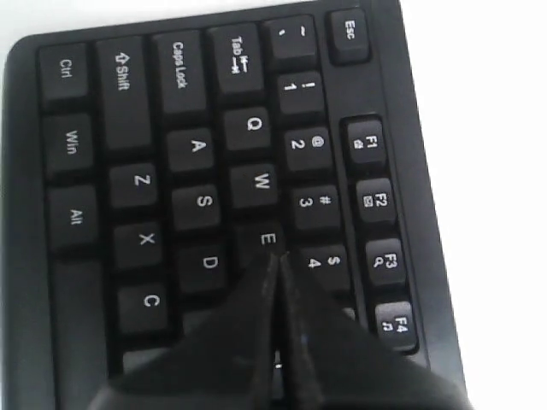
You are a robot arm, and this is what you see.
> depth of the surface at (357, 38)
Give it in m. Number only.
0.142
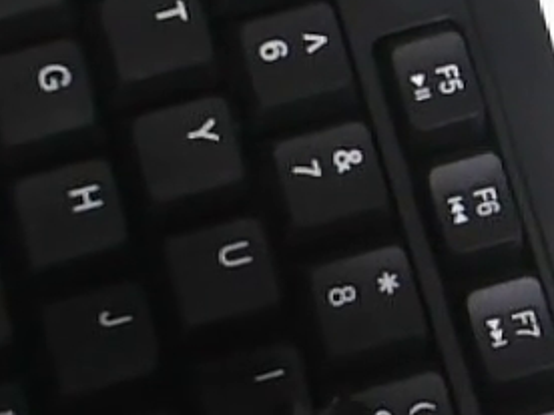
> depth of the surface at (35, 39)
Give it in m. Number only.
0.152
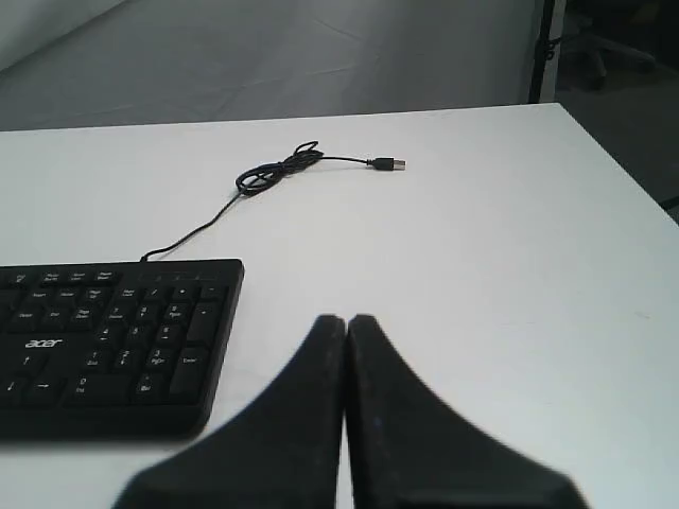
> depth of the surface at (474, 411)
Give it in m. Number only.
0.284
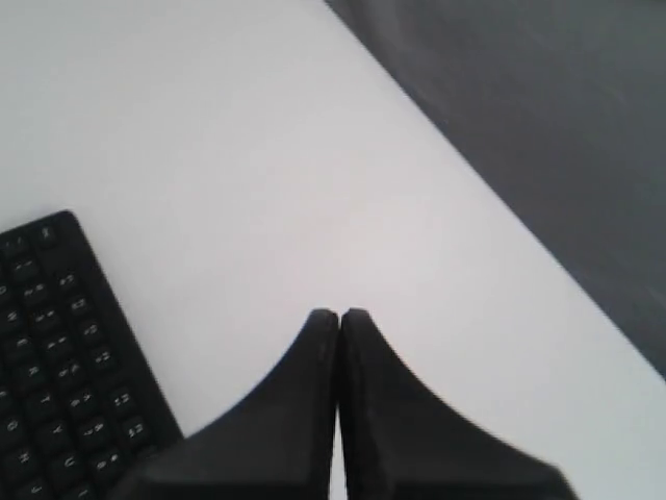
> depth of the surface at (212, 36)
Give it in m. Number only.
0.468
